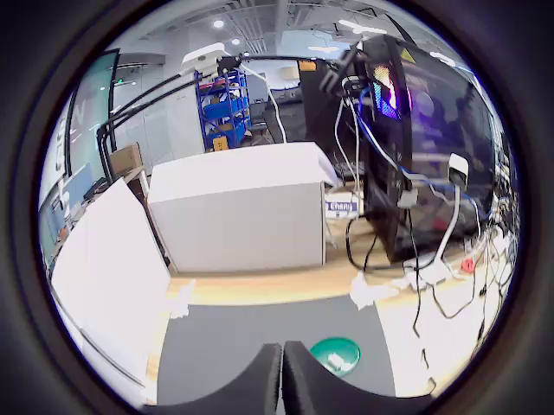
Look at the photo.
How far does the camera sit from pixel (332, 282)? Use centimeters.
44.9 centimeters
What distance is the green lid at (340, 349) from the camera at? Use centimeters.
30.6 centimeters
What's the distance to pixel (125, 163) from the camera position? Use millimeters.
1616 millimeters
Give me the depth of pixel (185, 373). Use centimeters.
27.6 centimeters
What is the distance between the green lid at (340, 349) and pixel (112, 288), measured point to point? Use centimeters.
37.7 centimeters
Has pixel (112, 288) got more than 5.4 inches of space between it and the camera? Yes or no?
yes
